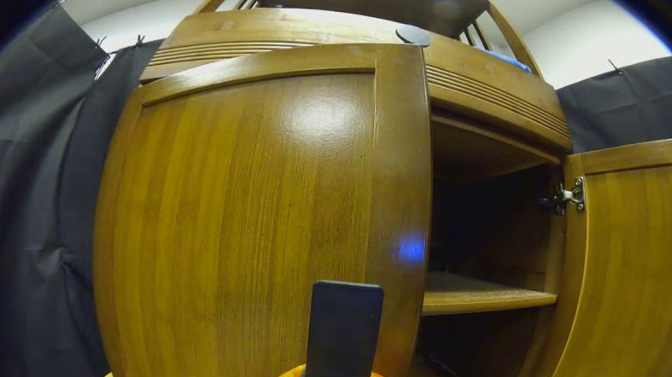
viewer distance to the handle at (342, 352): 9.7 cm.
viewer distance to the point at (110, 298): 15.2 cm.
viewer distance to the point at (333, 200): 15.8 cm.
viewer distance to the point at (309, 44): 25.2 cm.
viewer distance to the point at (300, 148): 16.8 cm.
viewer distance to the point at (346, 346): 9.8 cm.
